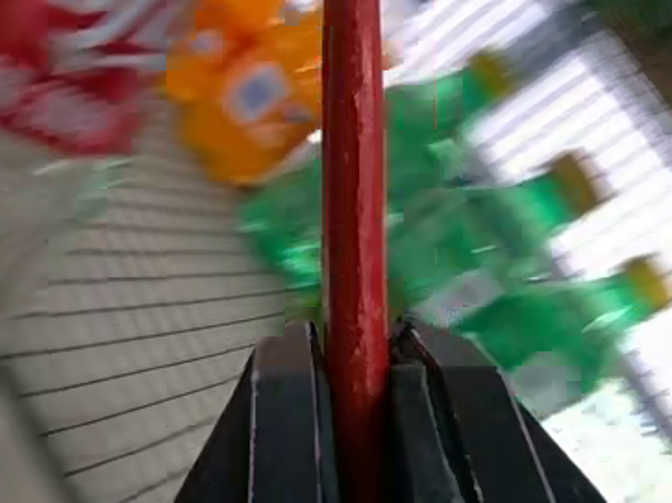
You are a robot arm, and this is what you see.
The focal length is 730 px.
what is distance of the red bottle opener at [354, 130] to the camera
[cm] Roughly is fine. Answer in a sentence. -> The depth of the red bottle opener at [354, 130] is 8 cm.
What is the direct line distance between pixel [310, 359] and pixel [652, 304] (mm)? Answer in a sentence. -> Pixel [310, 359] and pixel [652, 304] are 291 mm apart.
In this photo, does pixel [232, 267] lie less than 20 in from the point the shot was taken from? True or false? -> true
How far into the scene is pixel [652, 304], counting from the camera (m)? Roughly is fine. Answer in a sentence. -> From the viewpoint of this photo, pixel [652, 304] is 0.33 m away.
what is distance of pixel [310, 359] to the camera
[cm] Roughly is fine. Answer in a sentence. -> From the viewpoint of this photo, pixel [310, 359] is 8 cm away.
